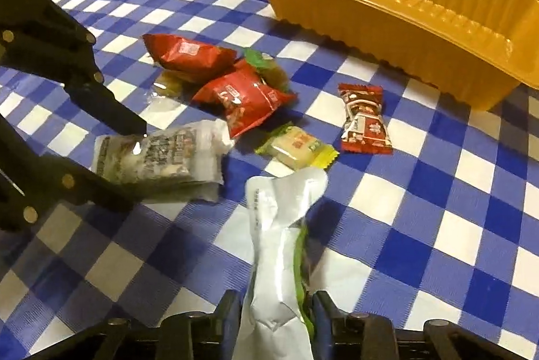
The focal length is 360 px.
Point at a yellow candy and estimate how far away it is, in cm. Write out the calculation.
Location: (296, 149)
Edges: (268, 136), (331, 165)
Apparent span = √((331 − 268)² + (165 − 136)²) = 69 px
True span ≈ 4.2 cm
Distance from the camera = focal length × true span / apparent span = 360 × 4.2 / 69 = 21.9 cm
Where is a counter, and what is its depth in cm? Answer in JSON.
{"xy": [494, 216], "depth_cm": 19.5}
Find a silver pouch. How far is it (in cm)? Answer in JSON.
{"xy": [278, 256], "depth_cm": 14.4}
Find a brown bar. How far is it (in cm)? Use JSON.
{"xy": [363, 120], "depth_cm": 22.0}
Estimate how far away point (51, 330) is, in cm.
16.3
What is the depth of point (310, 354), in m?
0.122
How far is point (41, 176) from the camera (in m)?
0.133
